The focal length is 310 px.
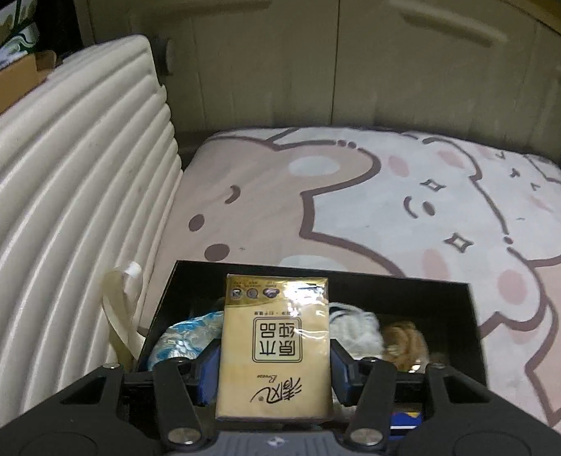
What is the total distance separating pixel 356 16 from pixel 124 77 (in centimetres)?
31.9

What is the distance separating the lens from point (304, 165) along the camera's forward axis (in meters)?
0.386

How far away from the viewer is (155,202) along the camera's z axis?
31.0 cm

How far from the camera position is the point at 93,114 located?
18.4cm

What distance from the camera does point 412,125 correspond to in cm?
47.4

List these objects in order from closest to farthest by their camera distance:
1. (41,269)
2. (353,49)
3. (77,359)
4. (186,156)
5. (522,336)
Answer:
(41,269)
(77,359)
(522,336)
(353,49)
(186,156)

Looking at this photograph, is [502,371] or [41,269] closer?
[41,269]

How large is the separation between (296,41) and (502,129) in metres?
0.410

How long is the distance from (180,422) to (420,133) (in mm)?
519

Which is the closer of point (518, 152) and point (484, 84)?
point (484, 84)

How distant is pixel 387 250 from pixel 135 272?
0.226 meters

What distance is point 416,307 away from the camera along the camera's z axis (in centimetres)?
19.4

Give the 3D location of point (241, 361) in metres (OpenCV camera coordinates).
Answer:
(-0.018, 0.060, 0.129)

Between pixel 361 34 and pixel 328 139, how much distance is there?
0.568 ft

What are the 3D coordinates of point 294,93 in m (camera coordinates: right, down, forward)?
(0.022, -0.207, 0.441)

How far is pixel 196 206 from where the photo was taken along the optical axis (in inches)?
13.46

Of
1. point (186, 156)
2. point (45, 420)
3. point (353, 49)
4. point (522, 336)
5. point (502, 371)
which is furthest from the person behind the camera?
point (186, 156)

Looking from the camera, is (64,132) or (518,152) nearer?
(64,132)

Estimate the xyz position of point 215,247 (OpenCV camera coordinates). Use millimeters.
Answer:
(-63, 19, 295)

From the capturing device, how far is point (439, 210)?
32.8 cm

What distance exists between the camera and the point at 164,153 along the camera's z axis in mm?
336

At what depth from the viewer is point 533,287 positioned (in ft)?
0.814

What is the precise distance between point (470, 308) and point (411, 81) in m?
0.394
